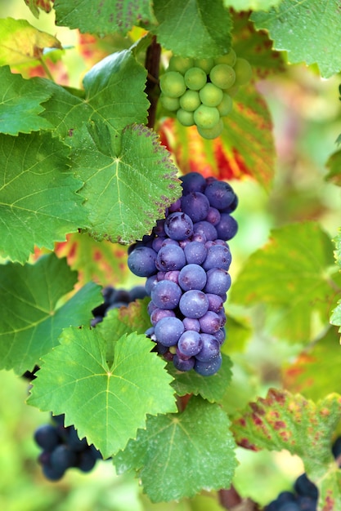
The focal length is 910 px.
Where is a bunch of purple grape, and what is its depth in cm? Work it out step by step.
Location: (190, 273)
Edges: (181, 370), (196, 172)
Size in the image = √((196 - 181)² + (370 - 172)²) = 199 px
True size ≈ 11.8 cm
Distance = focal length × true size / size in the image = 910 × 11.8 / 199 = 54.0 cm
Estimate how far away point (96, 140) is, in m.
0.553
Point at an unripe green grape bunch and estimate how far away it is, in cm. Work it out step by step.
Location: (203, 90)
Edges: (169, 111), (248, 62)
Size in the image = √((248 - 169)² + (111 - 62)²) = 93 px
True size ≈ 5.7 cm
Distance = focal length × true size / size in the image = 910 × 5.7 / 93 = 55.8 cm
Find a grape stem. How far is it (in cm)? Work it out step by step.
Location: (152, 79)
Edges: (151, 127), (154, 36)
Size in the image = √((154 - 151)² + (127 - 36)²) = 91 px
True size ≈ 6.1 cm
Distance = focal length × true size / size in the image = 910 × 6.1 / 91 = 61.0 cm
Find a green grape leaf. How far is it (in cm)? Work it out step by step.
Location: (103, 386)
Edges: (39, 371), (173, 401)
Size in the image = √((173 - 39)² + (401 - 371)²) = 137 px
True size ≈ 8.0 cm
Distance = focal length × true size / size in the image = 910 × 8.0 / 137 = 53.1 cm
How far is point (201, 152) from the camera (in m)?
0.754
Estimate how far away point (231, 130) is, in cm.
73.1
